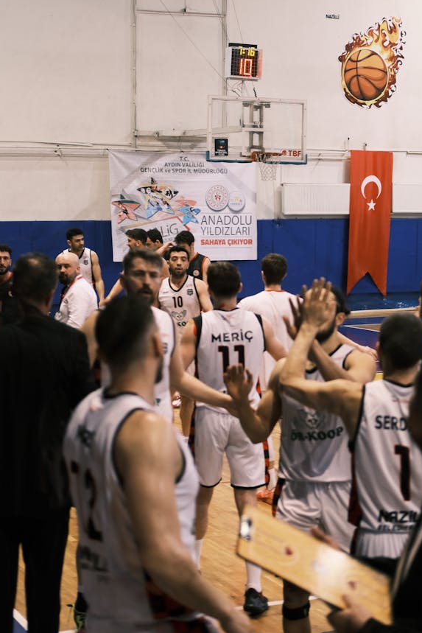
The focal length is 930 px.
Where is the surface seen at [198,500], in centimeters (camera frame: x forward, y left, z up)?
(621, 8, -122)

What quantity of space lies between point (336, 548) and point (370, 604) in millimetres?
261

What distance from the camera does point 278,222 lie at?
754 inches

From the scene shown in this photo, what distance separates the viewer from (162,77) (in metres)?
17.8

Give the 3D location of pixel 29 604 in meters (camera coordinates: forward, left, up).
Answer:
(4.18, 0.81, -1.28)

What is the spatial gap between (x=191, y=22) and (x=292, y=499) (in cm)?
1498

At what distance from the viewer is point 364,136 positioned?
19839 millimetres

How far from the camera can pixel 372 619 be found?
2.21 meters

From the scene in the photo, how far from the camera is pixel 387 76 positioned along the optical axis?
2000 centimetres

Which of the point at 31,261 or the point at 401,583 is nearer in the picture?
the point at 401,583

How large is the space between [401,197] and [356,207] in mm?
1202

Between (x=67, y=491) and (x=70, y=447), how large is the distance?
1.22 metres

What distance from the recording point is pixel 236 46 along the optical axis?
1625cm

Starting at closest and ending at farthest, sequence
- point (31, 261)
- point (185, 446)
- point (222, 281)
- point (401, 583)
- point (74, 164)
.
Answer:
point (401, 583), point (185, 446), point (31, 261), point (222, 281), point (74, 164)

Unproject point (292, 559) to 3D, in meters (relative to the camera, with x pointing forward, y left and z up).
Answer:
(2.41, -0.21, -0.62)

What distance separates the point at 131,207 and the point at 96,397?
48.5 ft

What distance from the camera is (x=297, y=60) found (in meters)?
19.1

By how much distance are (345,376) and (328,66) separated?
52.8 feet

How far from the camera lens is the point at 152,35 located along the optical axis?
17663 millimetres

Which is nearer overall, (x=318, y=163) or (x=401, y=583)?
(x=401, y=583)

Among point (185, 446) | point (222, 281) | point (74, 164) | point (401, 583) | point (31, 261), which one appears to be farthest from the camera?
point (74, 164)

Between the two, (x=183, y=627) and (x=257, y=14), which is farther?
(x=257, y=14)

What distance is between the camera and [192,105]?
18.1 meters
